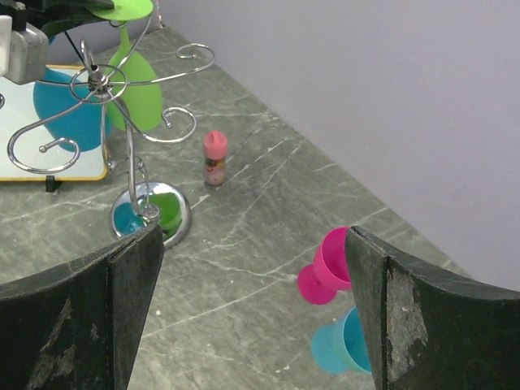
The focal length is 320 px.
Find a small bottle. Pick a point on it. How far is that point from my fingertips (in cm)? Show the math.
Where the fingertips would meet: pixel (259, 228), depth ≈ 14.9 cm
Small bottle: pixel (215, 141), depth ≈ 55.4 cm
Ahead = object depth − fingertip depth = 55.4 − 14.9 = 40.5 cm
Right of the fingertips ≈ -8.4 cm
Down from the fingertips ≈ -10.5 cm
Total distance = √(ahead² + right² + down²) = √(40.5² + (-8.4)² + (-10.5)²) = 42.7 cm
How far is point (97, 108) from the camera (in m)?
0.459
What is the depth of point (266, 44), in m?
0.679
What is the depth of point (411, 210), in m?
0.654
